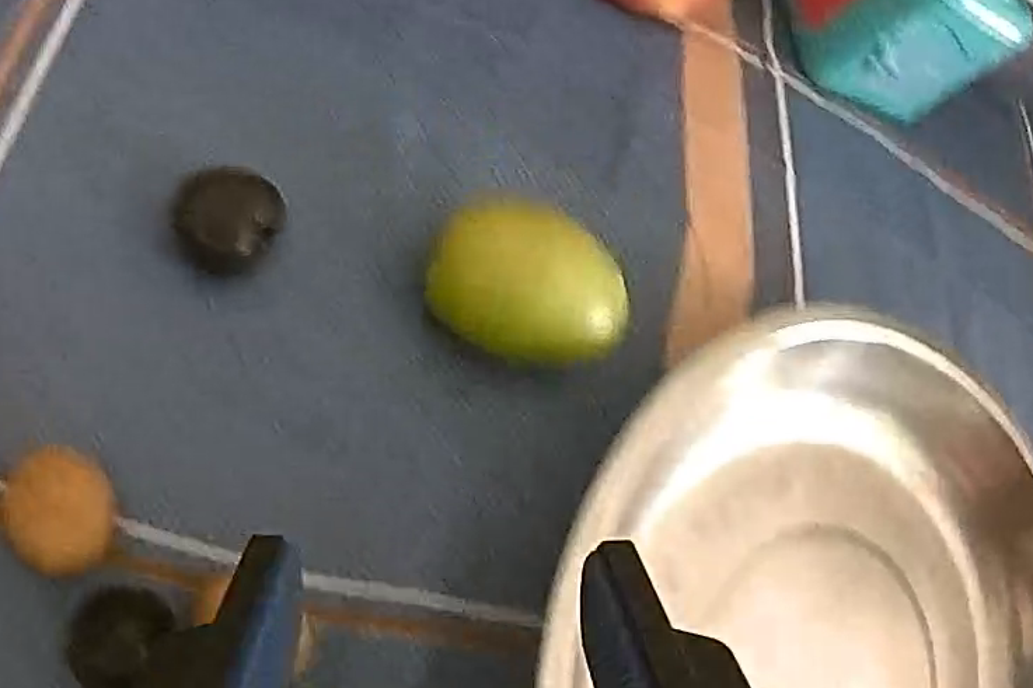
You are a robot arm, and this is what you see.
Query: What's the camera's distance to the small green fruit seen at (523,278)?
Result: 20.2 cm
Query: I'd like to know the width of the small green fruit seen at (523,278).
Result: 5.1 cm
